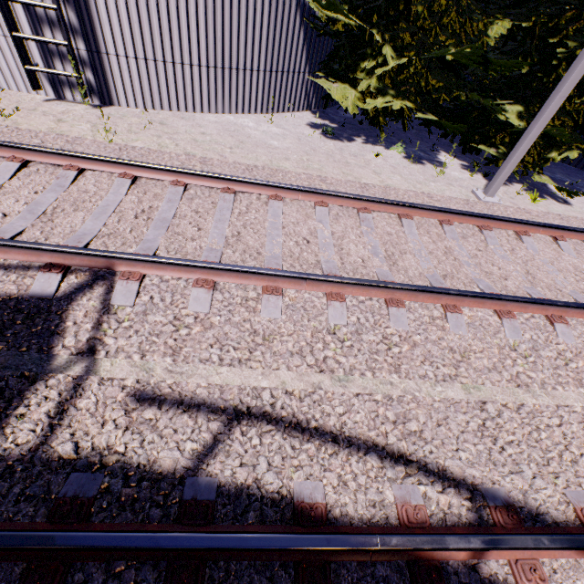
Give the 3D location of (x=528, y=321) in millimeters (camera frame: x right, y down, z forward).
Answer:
(3138, 393, 3869)

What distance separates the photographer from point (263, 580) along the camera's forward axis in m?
1.82

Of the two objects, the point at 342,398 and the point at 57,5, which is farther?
the point at 57,5

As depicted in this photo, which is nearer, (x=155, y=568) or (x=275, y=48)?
(x=155, y=568)

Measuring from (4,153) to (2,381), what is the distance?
386cm

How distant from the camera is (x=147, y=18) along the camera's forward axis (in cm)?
590

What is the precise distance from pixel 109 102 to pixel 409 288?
782 centimetres

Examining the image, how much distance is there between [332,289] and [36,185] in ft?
14.4

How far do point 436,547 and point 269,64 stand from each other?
9.33 metres

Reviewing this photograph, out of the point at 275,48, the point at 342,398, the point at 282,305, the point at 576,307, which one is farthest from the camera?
the point at 275,48

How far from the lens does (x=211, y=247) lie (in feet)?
12.6

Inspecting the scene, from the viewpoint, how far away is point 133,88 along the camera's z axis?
664 centimetres

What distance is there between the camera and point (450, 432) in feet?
9.02

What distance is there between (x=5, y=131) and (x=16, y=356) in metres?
4.85

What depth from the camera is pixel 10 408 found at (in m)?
2.29

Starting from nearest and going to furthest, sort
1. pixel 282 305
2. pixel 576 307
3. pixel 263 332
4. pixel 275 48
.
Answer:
pixel 263 332 < pixel 282 305 < pixel 576 307 < pixel 275 48

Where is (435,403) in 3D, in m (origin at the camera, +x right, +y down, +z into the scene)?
(1.46, 1.14, 2.97)

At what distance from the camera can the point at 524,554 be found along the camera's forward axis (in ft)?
6.86

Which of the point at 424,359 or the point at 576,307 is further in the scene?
the point at 576,307

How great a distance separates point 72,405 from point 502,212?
776 centimetres

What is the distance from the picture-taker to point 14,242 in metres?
3.03

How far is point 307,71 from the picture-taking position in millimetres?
8125

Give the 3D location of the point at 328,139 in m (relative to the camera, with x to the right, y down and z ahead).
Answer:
(0.97, -4.02, 7.68)
